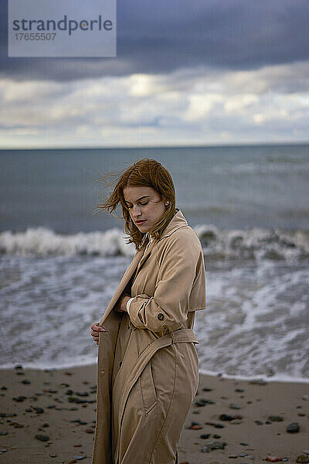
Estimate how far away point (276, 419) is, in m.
3.531
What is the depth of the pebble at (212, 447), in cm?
312.1
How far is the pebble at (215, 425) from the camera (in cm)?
341.4
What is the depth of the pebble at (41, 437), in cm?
319.3
